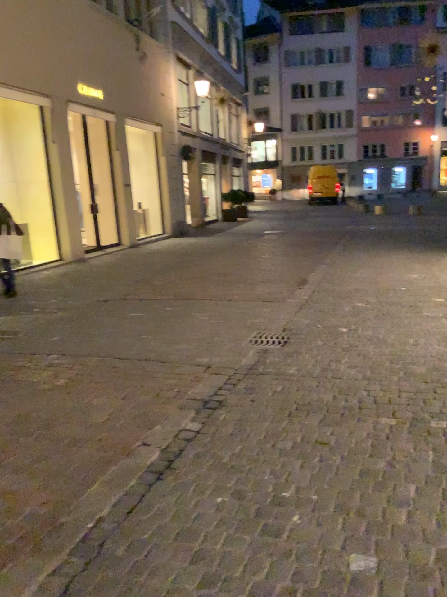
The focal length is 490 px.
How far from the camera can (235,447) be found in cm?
264

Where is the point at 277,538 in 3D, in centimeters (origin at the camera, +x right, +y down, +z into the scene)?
(21, 95, 189)

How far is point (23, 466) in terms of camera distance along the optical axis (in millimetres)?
2568

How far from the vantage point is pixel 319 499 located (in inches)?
83.4

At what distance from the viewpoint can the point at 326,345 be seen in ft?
14.0

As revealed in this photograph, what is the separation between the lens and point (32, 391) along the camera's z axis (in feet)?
11.7

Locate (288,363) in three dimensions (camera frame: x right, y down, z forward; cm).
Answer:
(52, 57, 390)

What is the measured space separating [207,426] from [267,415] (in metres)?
0.38

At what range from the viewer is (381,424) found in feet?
9.06

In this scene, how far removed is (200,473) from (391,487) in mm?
885

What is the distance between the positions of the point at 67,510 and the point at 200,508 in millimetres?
594

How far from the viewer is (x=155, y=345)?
458cm

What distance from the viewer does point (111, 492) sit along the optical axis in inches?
90.9

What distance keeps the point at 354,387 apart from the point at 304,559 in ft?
5.57

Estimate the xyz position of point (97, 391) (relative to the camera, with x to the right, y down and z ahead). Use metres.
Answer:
(-0.89, 0.71, 3.51)

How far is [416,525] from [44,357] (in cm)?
338

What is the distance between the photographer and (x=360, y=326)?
4699mm
